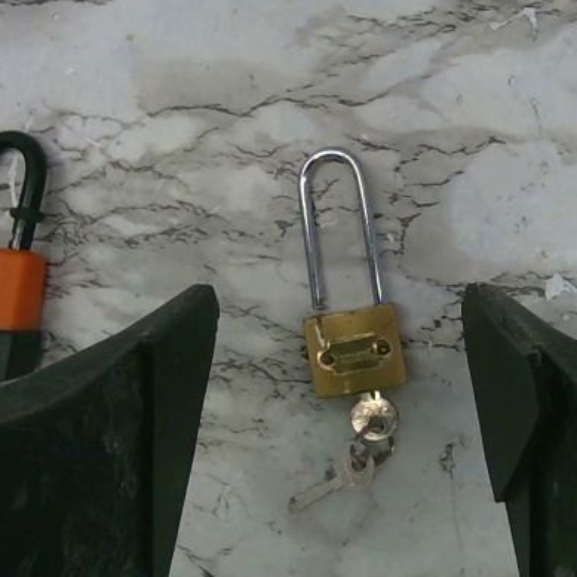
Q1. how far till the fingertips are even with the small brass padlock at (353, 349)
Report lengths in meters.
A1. 0.005 m

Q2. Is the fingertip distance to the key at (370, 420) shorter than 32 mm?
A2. No

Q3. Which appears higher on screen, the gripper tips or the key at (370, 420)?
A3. The gripper tips

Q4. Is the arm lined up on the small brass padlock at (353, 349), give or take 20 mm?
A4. No

